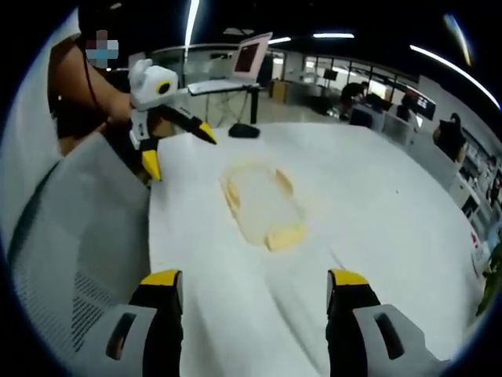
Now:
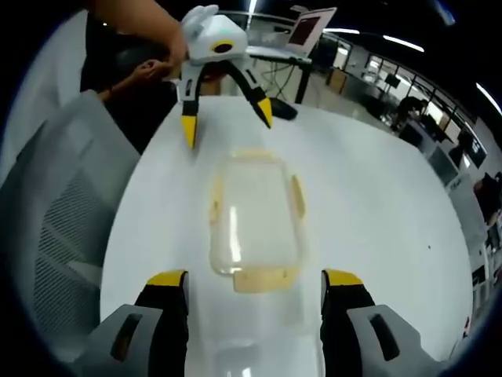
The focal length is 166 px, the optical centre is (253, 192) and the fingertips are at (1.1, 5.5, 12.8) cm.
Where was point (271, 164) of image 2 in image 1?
[257, 170]
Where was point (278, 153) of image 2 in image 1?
[259, 163]
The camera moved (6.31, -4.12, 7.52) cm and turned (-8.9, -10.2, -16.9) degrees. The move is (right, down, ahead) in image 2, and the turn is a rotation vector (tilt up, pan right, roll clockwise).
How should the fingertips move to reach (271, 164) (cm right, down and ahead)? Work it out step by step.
Same point in image 1: (257, 170)
Lens distortion: small
Corrected for the turn = (257, 170) rotated by (8.9, 10.2, 16.9) degrees = (298, 149)
Disparity in x = 298 - 271 = 27 px
Pixels from centre = 298 - 253 = 45 px
Depth = (focal length × move right - pixels from centre × move ahead) / disparity = (166 × 6.31 - 45 × 7.52) / 27 = (1047.46 - 338.4) / 27 = 709.06 / 27 = 26.3 cm
Right of the camera ≈ 2.9 cm
Down from the camera ≈ -4.6 cm
Offset = (right, down, depth) - fingertips = (2.9, -4.6, 26.3) - (1.1, 5.5, 12.8) = (1.8, -10.1, 13.5) cm
Would the fingertips close on that exact spot? no
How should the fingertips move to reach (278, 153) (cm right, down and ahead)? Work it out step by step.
Same point in image 1: (259, 163)
Lens distortion: small
Corrected for the turn = (259, 163) rotated by (8.9, 10.2, 16.9) degrees = (302, 142)
Disparity in x = 302 - 278 = 24 px
Pixels from centre = 302 - 253 = 49 px
Depth = (focal length × move right - pixels from centre × move ahead) / disparity = (166 × 6.31 - 49 × 7.52) / 24 = (1047.46 - 368.48) / 24 = 678.98 / 24 = 28.3 cm
Right of the camera ≈ 4.5 cm
Down from the camera ≈ -6.9 cm
Offset = (right, down, depth) - fingertips = (4.5, -6.9, 28.3) - (1.1, 5.5, 12.8) = (3.4, -12.4, 15.5) cm
Would the fingertips close on that exact spot? no
